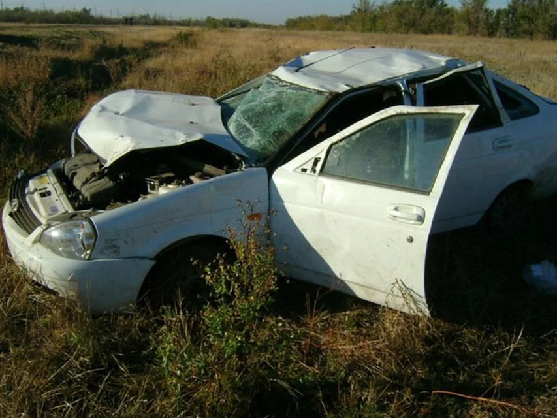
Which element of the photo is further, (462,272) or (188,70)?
(188,70)

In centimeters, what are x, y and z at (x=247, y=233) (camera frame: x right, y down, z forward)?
(-19, 15, 331)

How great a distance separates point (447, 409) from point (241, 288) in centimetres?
125

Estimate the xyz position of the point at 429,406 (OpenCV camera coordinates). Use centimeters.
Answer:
(77, 100, 271)

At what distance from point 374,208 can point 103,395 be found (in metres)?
1.80

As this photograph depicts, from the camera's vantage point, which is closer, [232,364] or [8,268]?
[232,364]

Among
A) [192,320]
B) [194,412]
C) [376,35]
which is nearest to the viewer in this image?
[194,412]

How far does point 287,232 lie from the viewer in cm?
346

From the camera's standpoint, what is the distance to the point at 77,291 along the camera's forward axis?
3.09 m

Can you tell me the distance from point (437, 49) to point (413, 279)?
21461 millimetres

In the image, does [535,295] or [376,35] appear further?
[376,35]

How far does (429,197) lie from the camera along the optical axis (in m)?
3.01

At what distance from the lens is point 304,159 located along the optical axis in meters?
3.47

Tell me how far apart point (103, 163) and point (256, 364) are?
6.29 feet

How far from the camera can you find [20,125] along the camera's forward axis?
6.34 meters

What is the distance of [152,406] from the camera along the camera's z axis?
106 inches

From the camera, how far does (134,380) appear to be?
2.88 meters

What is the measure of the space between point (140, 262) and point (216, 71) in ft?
24.0

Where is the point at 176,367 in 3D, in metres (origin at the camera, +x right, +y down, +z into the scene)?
(-0.51, 0.79, 2.68)

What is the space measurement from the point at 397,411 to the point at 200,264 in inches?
56.9

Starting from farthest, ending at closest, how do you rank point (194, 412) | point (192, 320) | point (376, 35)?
point (376, 35) > point (192, 320) > point (194, 412)

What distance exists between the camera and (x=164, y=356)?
271 centimetres

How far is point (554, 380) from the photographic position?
2935 millimetres
